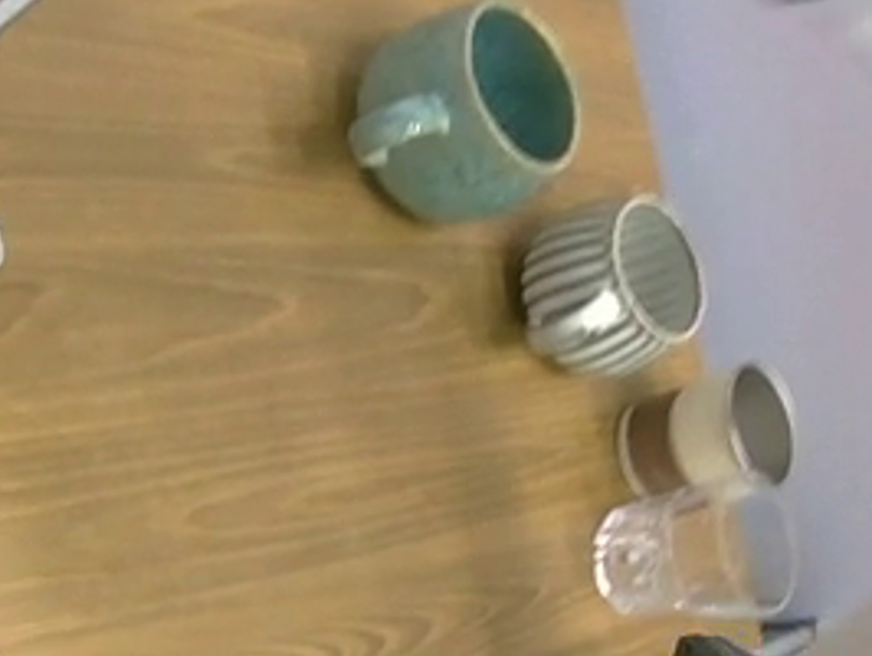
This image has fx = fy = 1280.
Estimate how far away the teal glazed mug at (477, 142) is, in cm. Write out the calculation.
Actual size: about 10.0 cm
Endpoints: (420, 28), (510, 207)
Size in the image = sqrt((510 - 420)^2 + (207 - 28)^2) = 200 px
Depth = focal length * actual size / size in the image = 1280 * 10.0 / 200 = 64.0 cm
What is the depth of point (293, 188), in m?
0.646
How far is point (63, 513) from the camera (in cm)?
52.5
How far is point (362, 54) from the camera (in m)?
0.700
